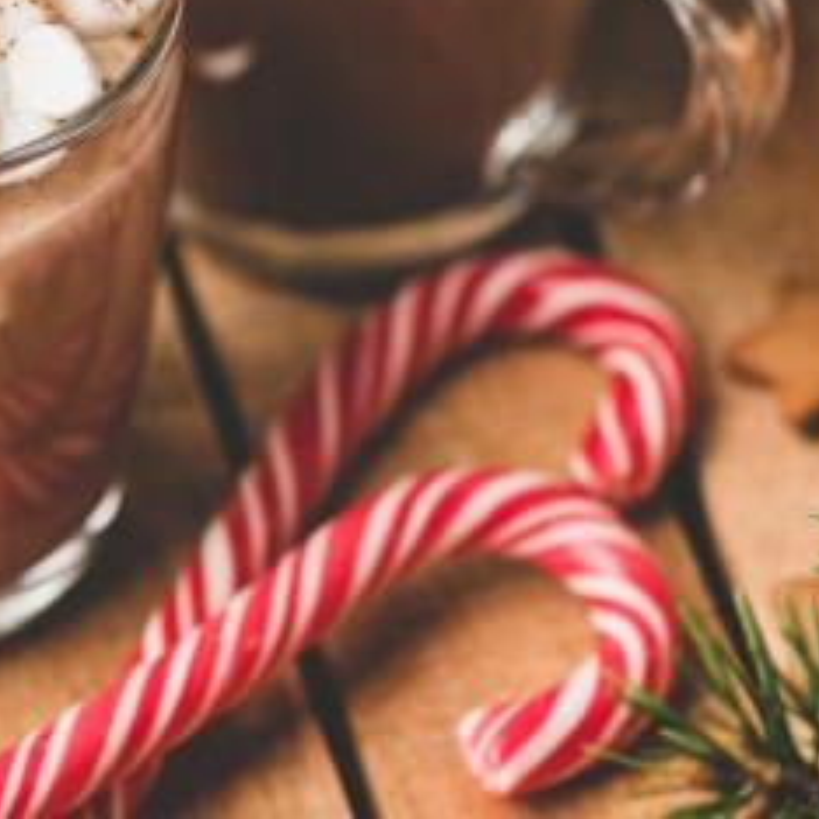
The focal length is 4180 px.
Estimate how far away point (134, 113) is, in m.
0.517
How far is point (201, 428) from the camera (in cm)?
59.9
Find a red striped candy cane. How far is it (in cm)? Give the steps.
Pixel: (404, 369)
Opposite edges: (138, 656), (656, 299)
Apparent size = sqrt((656 - 138)^2 + (656 - 299)^2) = 629 px
True size: about 8.8 cm
Distance from the camera = focal length * true size / apparent size = 4180 * 8.8 / 629 = 58.5 cm
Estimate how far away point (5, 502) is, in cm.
55.1
